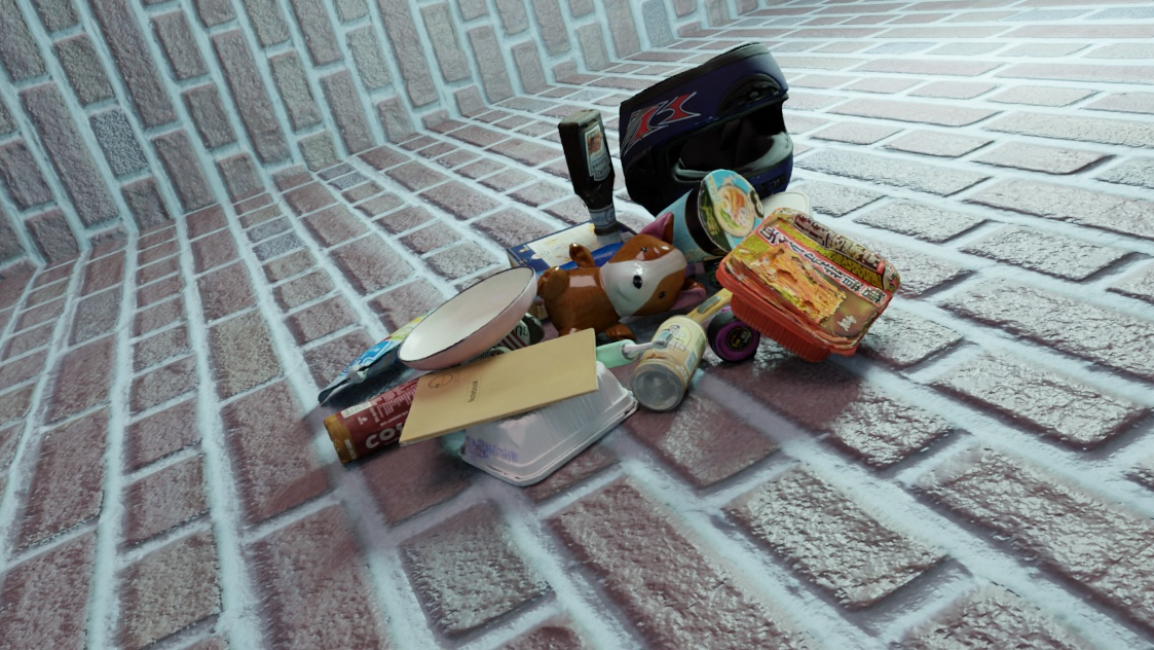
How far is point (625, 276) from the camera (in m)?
1.104
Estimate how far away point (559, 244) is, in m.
1.413
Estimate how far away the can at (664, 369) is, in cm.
102.2
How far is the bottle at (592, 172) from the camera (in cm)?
134.6
